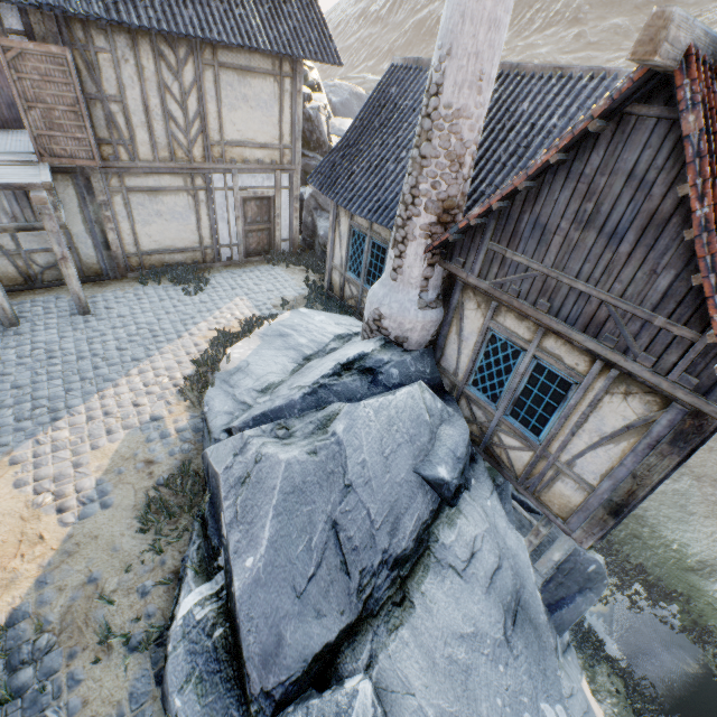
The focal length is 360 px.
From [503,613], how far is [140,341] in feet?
28.8

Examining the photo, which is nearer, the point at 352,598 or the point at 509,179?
the point at 352,598

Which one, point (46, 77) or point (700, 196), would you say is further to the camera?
point (46, 77)

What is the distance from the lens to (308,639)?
3.89 metres

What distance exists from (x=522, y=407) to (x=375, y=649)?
13.0 ft

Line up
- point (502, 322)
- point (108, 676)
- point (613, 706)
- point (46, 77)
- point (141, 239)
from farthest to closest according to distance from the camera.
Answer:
point (613, 706) → point (141, 239) → point (46, 77) → point (502, 322) → point (108, 676)

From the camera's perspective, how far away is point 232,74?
31.2ft

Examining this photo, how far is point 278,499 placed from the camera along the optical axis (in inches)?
166

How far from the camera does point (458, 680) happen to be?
4.03 metres

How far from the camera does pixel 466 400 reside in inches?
269

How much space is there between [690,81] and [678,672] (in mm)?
18673

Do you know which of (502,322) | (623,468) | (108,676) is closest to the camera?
(108,676)

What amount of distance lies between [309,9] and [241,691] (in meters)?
14.9

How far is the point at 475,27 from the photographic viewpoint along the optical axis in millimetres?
4523

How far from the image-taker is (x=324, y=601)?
4148 millimetres

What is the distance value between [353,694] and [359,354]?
439 centimetres

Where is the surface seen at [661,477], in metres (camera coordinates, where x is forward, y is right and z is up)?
(4.70, 3.98, -1.57)

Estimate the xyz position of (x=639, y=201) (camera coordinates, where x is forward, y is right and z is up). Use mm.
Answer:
(3826, 2995, 1680)

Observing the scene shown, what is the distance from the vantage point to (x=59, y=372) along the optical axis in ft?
23.9

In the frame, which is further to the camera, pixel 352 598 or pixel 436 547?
pixel 436 547

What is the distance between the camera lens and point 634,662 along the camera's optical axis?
42.2 feet

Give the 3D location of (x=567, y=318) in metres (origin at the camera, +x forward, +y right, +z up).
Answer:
(4.75, 2.77, 0.53)

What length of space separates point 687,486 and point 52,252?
2789cm
